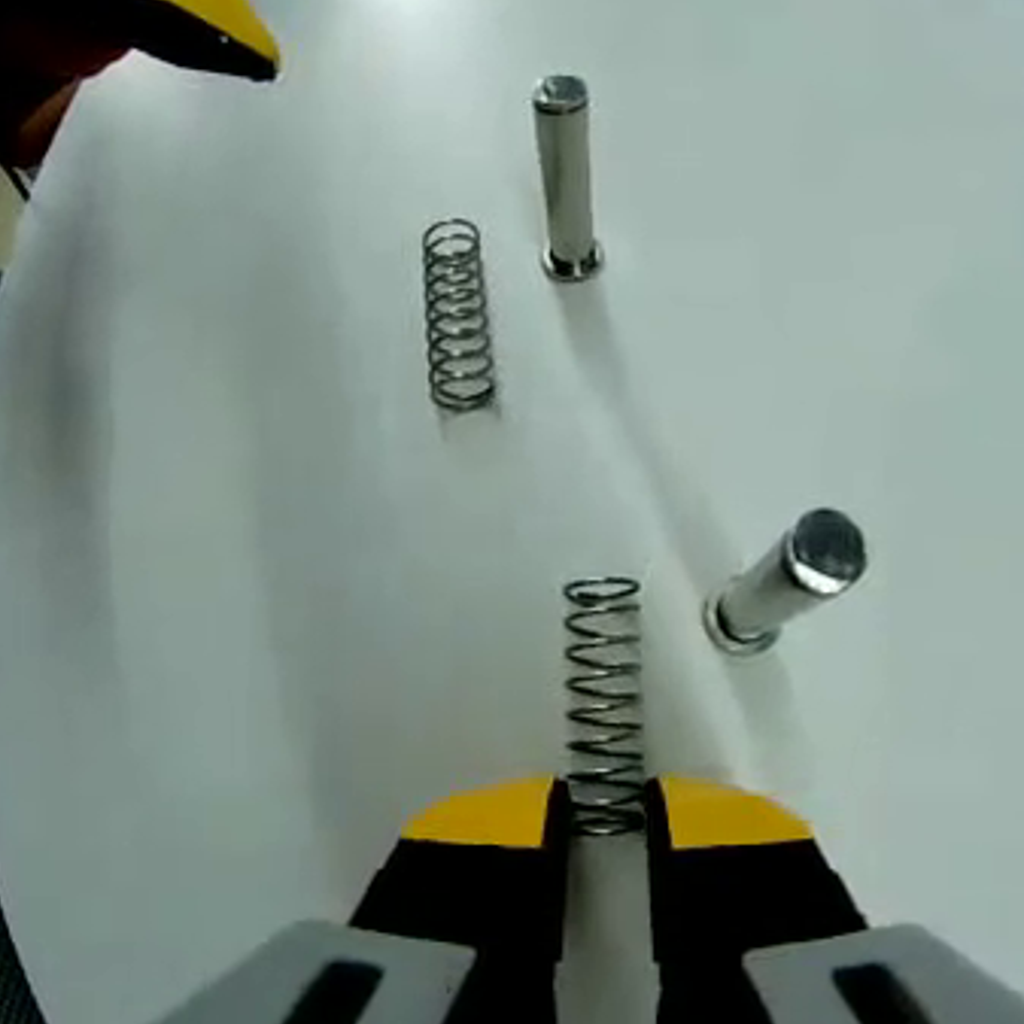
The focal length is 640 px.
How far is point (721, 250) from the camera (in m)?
0.167
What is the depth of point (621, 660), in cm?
12.9
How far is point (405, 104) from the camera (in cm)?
19.6
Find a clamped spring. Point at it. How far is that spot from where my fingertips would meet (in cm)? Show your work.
Where the fingertips would meet: at (626, 772), depth ≈ 12.5 cm
Clamped spring: at (603, 685), depth ≈ 12.7 cm
Ahead = object depth - fingertip depth = 12.7 - 12.5 = 0.2 cm
Right of the fingertips ≈ -0.5 cm
Down from the fingertips ≈ -2.0 cm
Distance = √(ahead² + right² + down²) = √(0.2² + (-0.5)² + (-2.0)²) = 2.1 cm
